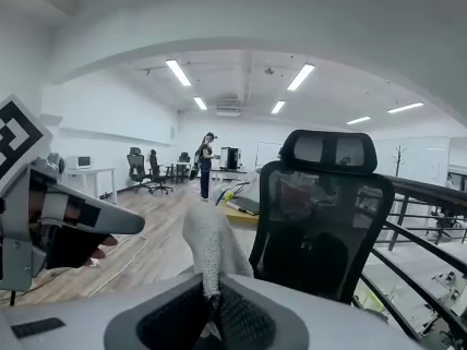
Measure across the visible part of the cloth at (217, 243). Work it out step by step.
Physical size ≈ 3.5 cm
Endpoints: (192, 255), (234, 236)
Size in the image = √((234 - 192)² + (255 - 236)²) = 46 px
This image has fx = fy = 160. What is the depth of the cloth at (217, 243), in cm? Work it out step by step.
Distance from the camera = focal length · physical size / size in the image = 160 · 3.5 / 46 = 12.2 cm
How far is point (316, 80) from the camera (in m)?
2.94
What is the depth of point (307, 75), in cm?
265.7
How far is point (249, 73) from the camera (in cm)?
328.1
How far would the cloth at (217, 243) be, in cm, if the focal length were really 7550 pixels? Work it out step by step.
Distance from the camera = focal length · physical size / size in the image = 7550 · 3.5 / 46 = 574.5 cm
